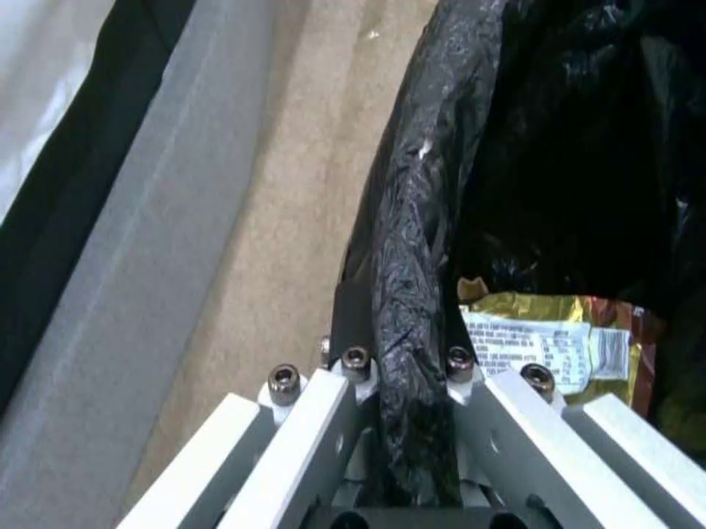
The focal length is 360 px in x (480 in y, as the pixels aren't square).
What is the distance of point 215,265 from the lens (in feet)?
1.748

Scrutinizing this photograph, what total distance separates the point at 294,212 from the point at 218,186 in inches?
4.50

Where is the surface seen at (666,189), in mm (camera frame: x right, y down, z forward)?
(160, -31, 183)

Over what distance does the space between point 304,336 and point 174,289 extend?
171mm

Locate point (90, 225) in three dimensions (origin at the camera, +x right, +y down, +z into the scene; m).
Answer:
(-0.261, -0.032, 0.350)

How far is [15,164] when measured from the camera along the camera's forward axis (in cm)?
25.2

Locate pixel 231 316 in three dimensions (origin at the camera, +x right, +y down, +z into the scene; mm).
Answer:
(-177, 50, 512)

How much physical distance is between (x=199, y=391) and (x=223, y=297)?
0.104 meters

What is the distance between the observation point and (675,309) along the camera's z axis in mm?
198

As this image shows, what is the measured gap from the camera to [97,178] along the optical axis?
1.152ft

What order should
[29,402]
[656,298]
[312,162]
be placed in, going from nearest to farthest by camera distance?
[656,298], [29,402], [312,162]

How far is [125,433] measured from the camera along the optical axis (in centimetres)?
41.4

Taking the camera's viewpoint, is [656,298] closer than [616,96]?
No

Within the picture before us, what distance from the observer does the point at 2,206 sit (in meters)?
0.251

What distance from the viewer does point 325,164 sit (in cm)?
58.9

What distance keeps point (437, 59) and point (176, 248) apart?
1.352ft

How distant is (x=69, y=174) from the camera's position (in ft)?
1.047

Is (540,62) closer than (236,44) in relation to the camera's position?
Yes

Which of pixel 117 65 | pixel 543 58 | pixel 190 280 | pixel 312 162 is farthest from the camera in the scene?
pixel 312 162

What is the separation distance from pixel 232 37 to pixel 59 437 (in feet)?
1.387

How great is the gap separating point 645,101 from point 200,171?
45.3cm

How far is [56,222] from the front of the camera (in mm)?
312

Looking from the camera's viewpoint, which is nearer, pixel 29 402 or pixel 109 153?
pixel 29 402
